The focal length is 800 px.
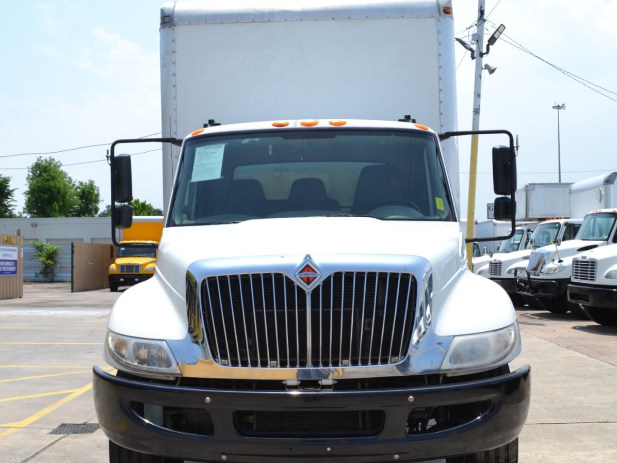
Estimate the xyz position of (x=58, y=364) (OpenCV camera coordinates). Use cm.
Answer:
(-325, 172, 1036)

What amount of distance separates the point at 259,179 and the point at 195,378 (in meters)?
1.70

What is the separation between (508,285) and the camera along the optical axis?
19084mm

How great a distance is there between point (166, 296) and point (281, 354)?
84 centimetres

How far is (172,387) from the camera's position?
3.62m

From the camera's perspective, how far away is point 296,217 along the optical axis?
15.6 feet

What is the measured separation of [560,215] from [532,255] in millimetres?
5712

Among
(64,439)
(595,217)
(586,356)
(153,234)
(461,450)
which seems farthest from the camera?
(153,234)

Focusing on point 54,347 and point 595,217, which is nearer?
point 54,347

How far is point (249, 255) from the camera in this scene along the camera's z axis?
3.86 meters

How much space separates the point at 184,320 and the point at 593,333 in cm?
1118

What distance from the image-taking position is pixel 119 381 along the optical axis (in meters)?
3.75

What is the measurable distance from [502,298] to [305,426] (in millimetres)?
1261

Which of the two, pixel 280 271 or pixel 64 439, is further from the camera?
pixel 64 439

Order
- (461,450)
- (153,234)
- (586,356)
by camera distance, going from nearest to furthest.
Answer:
(461,450), (586,356), (153,234)

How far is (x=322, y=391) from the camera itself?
357 centimetres

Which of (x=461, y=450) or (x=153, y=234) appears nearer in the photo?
(x=461, y=450)

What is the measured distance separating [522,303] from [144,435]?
17.8 m

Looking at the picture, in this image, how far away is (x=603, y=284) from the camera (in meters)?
13.5

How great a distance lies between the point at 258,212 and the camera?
4.87m

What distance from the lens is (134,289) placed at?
4.53 metres

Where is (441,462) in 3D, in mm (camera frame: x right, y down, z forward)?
(919, 1599, 5510)

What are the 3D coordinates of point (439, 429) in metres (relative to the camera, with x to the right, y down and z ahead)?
(0.61, 0.91, 3.68)
